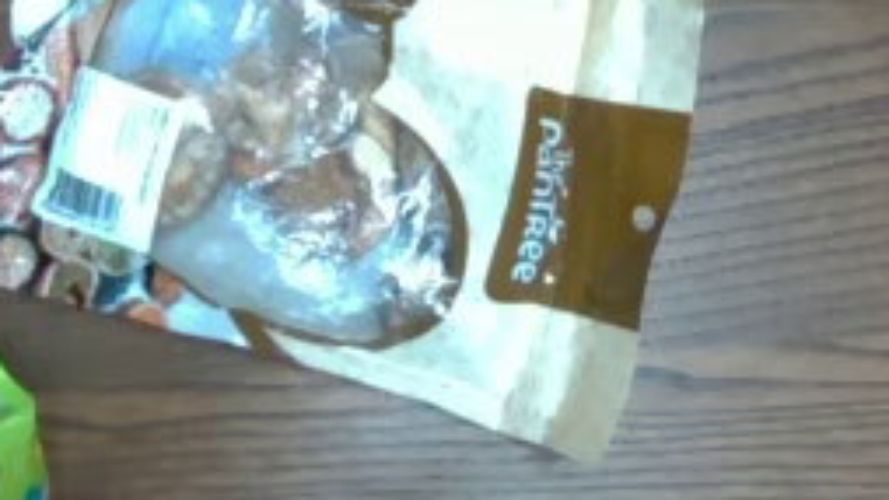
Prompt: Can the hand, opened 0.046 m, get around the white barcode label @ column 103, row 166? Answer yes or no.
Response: Yes

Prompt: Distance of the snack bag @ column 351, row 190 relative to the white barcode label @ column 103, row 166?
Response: About 0.075 m

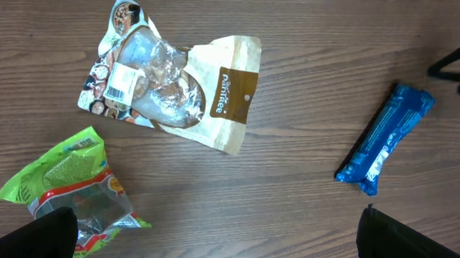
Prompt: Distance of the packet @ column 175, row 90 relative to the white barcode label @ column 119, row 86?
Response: About 0.070 m

